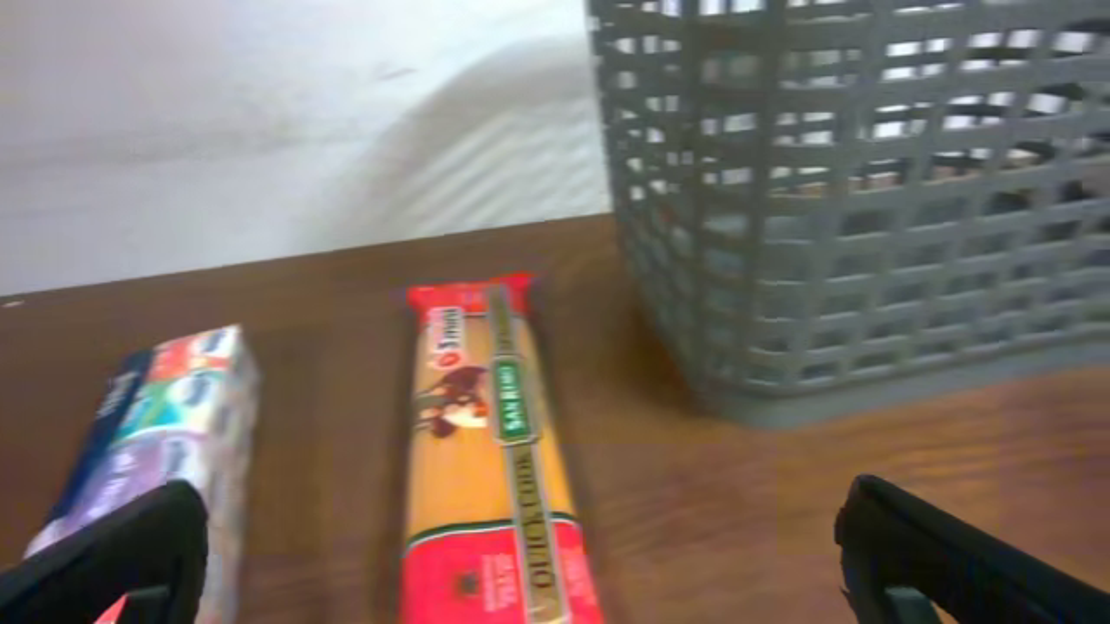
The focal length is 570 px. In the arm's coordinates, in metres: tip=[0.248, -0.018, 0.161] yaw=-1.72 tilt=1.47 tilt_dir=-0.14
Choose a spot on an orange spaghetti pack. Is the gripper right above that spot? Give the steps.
Orange spaghetti pack: pixel (495, 557)
Going straight down, the gripper lands: below the picture
Error right in the picture ≈ -0.036 m
Error up in the picture ≈ 0.091 m
Picture right, in the arm's axes = (cos(yaw), sin(yaw)) = (cos(-1.72), sin(-1.72)) = (-0.149, -0.989)
Picture up, in the arm's axes = (-sin(yaw), cos(yaw)) = (0.989, -0.149)
Move = error right * picture right + error up * picture up = -0.036 * (-0.149, -0.989) + 0.091 * (0.989, -0.149) = (0.095, 0.022) m
Target = tip + move = (0.248, -0.018) + (0.095, 0.022) = (0.343, 0.004) m
Distance to move = sqrt(0.095^2 + 0.022^2) = 0.098 m
Lined up (within 0.02 m)? 0.098 >= 0.02, so no
